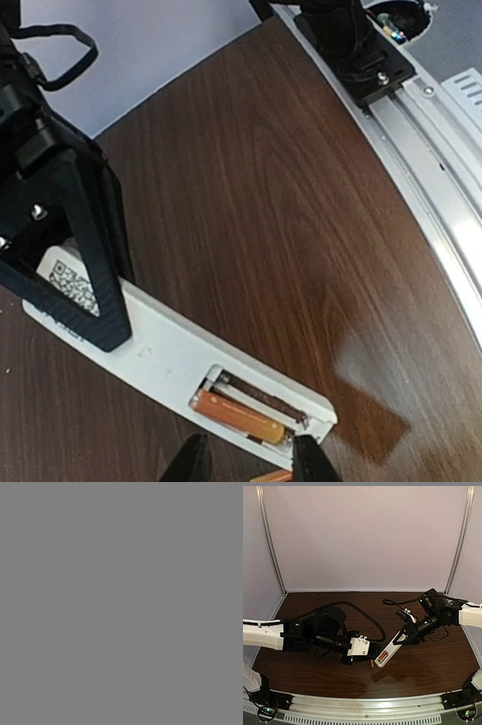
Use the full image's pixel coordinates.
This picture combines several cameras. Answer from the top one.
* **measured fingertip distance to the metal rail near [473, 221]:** 0.25 m
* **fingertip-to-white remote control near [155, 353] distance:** 0.08 m
